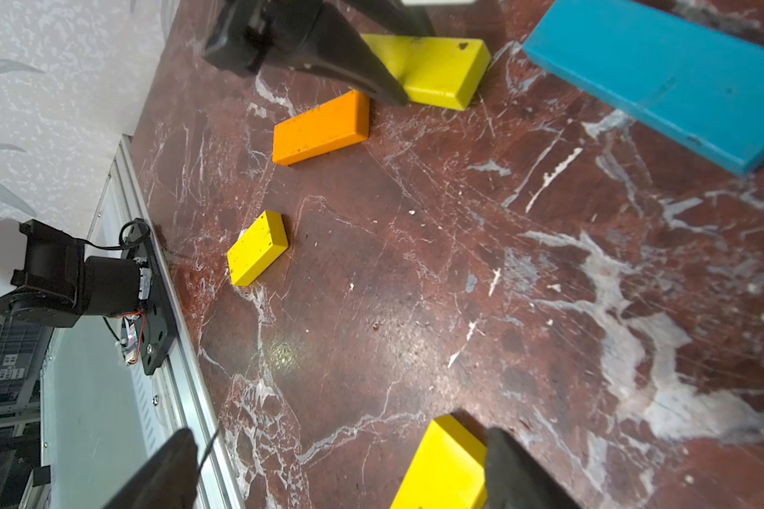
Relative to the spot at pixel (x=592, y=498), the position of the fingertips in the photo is higher.
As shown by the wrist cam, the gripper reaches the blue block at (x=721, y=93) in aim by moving up.
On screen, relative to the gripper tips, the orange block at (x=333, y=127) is higher.
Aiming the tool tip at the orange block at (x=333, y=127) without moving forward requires 0.2 inches left and 1.2 inches up.
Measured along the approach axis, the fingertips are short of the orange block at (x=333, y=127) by 7.5 inches.
